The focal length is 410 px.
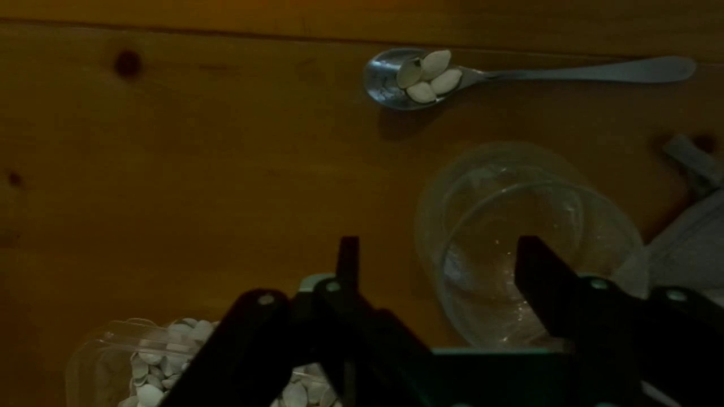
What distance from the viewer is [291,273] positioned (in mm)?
280

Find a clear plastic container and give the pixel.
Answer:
(90, 367)

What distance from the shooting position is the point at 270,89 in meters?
0.255

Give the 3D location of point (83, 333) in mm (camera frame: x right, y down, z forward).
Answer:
(-213, 96, 315)

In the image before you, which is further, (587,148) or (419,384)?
(587,148)

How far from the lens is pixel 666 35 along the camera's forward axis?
22.0cm

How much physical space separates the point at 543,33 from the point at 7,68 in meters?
0.339

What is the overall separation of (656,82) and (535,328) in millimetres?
149

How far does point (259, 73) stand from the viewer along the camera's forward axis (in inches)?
10.00

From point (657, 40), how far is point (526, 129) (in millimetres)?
79

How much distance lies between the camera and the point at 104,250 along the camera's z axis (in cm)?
29.7

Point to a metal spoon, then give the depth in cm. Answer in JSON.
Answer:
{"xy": [572, 73], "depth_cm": 22.7}

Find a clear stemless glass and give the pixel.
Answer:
(487, 215)

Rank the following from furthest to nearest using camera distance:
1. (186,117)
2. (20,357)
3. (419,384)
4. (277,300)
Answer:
(20,357)
(186,117)
(277,300)
(419,384)

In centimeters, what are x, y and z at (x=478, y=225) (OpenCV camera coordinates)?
(6.5, 1.1, 23.6)

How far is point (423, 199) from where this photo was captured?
0.256 metres

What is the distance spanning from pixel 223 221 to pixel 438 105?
6.26 inches

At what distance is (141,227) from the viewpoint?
0.289m

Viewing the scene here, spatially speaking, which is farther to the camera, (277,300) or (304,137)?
(304,137)

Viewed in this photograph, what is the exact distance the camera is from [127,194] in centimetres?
28.4
